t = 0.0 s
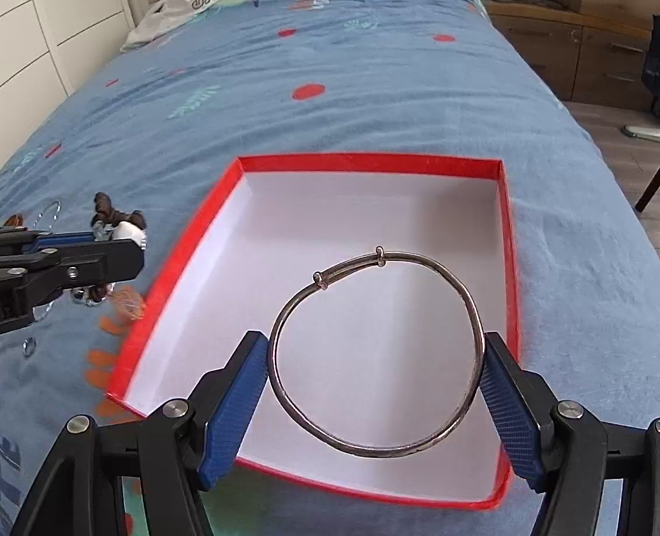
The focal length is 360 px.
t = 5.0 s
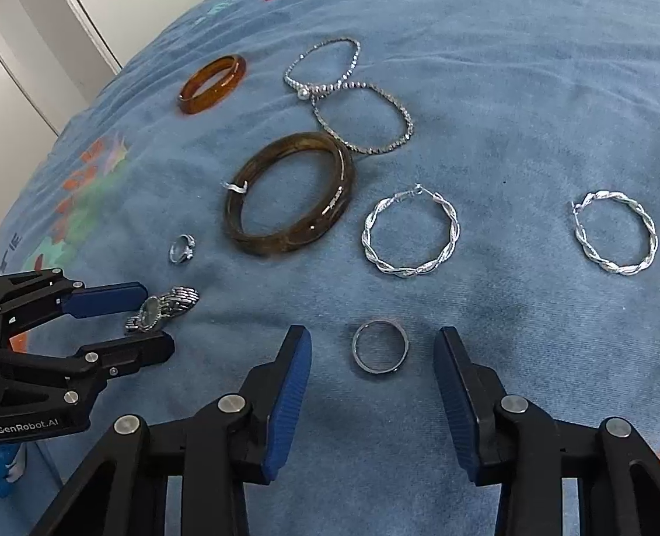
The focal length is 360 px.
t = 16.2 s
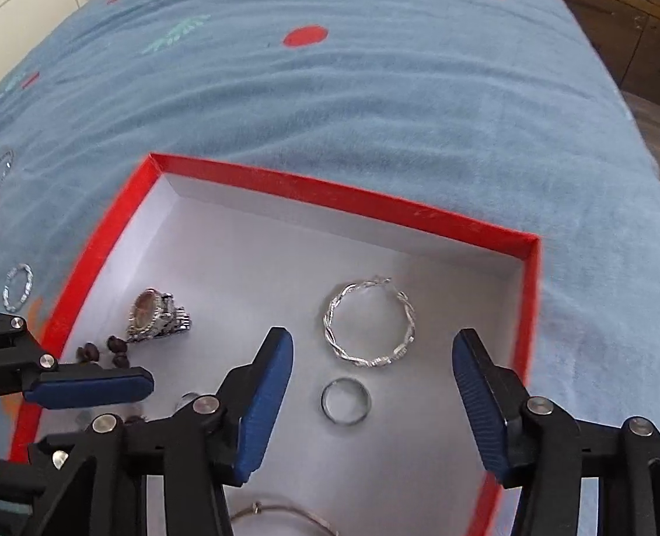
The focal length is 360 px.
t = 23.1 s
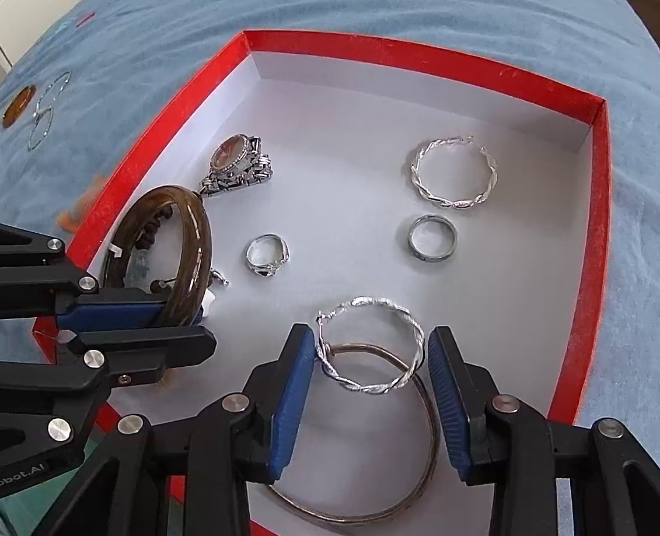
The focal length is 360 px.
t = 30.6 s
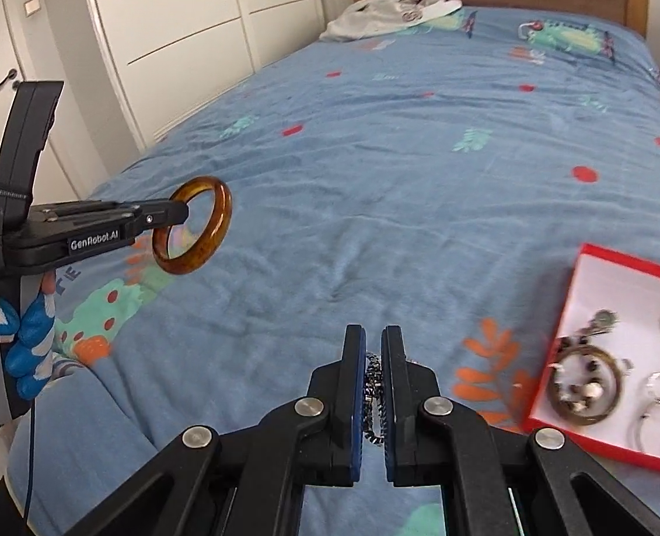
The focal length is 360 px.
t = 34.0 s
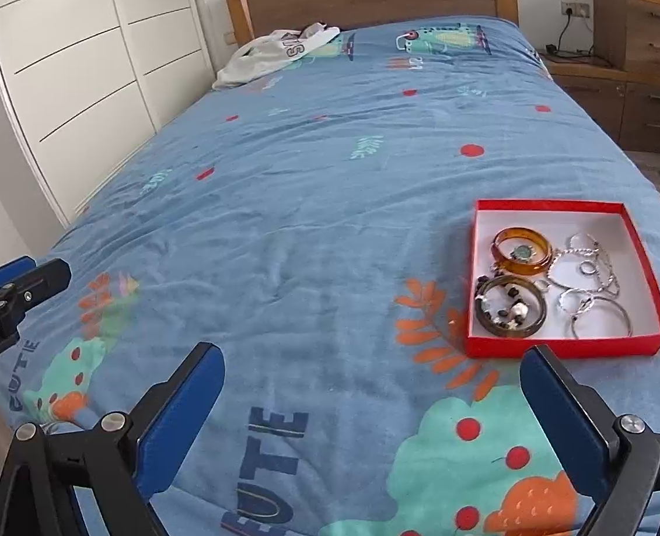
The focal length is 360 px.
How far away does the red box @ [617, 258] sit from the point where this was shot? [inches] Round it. approximately 13 inches
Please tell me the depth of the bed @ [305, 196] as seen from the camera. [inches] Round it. approximately 23 inches
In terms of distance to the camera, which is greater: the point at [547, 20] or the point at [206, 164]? the point at [547, 20]
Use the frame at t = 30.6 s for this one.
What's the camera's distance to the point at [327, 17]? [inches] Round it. approximately 72 inches
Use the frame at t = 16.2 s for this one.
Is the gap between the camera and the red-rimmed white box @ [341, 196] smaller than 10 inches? yes
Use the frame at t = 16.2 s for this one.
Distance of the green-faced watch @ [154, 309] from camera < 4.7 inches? no
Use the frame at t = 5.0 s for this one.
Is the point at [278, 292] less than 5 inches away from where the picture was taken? no
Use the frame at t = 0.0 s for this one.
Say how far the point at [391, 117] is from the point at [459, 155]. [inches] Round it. approximately 4 inches
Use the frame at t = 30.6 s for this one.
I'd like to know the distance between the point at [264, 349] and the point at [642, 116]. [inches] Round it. approximately 37 inches
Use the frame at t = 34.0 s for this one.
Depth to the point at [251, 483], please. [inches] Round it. approximately 11 inches
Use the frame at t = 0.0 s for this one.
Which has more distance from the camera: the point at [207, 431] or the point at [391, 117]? the point at [391, 117]
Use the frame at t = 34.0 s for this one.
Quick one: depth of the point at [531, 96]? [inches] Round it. approximately 29 inches
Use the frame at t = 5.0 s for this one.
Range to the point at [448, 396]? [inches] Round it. approximately 4 inches
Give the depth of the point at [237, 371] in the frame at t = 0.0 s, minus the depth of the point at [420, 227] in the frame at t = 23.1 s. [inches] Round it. -2 inches
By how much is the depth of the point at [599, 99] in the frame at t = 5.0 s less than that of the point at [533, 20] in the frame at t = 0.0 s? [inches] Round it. 34 inches
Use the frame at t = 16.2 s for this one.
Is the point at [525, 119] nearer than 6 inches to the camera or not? no
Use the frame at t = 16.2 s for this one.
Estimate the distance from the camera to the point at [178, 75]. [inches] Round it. approximately 12 inches
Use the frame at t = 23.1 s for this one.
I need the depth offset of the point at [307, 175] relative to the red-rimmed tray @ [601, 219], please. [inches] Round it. approximately 3 inches
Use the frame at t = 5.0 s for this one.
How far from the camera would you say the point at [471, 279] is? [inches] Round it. approximately 5 inches
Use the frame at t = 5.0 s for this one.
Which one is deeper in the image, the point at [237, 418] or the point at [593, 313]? the point at [593, 313]
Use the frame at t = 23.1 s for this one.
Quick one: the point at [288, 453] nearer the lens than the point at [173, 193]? yes
